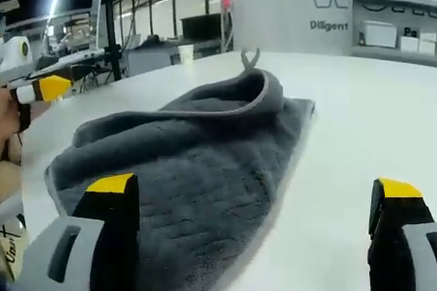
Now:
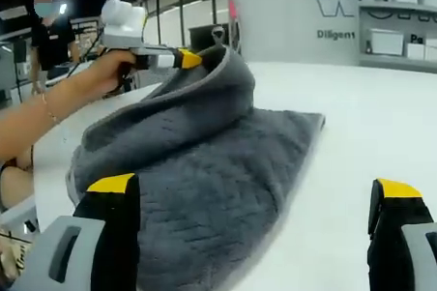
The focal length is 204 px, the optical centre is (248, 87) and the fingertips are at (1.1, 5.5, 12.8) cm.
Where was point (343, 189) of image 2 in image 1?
[337, 177]
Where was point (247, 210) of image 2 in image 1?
[237, 201]
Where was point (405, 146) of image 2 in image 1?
[400, 135]
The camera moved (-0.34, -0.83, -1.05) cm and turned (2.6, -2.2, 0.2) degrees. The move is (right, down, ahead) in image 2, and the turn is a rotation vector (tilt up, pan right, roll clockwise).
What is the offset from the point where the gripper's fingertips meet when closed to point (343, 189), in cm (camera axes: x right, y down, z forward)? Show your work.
In image 1: (337, 177)
Lens distortion: too large to triangulate
Depth ≈ 18.5 cm
Right of the camera ≈ 10.3 cm
Down from the camera ≈ 11.0 cm
From the fingertips = (right, down, depth) - fingertips = (10.3, 11.0, 18.5) - (1.1, 5.5, 12.8) = (9.2, 5.5, 5.7) cm
Would the fingertips close on that exact spot? no
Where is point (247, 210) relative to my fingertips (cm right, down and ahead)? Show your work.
In image 1: (237, 201)
Lens distortion: too large to triangulate
Depth ≈ 16.9 cm
Right of the camera ≈ -0.1 cm
Down from the camera ≈ 11.7 cm
From the fingertips = (right, down, depth) - fingertips = (-0.1, 11.7, 16.9) - (1.1, 5.5, 12.8) = (-1.2, 6.2, 4.1) cm
Would the fingertips close on that exact spot? no
